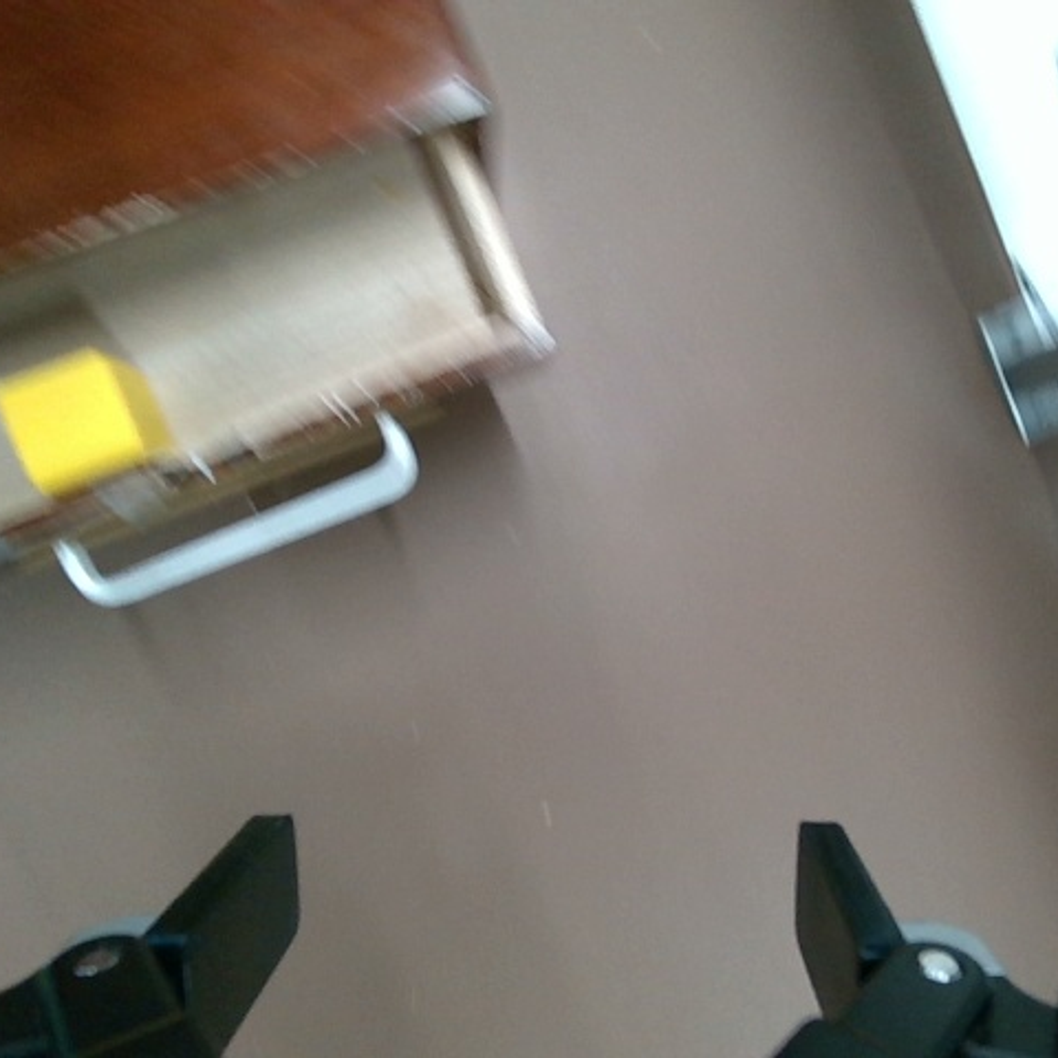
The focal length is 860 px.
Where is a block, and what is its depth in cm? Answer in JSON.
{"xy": [76, 419], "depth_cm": 37.8}
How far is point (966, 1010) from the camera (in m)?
0.097
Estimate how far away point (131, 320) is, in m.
0.424
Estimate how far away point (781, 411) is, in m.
0.599
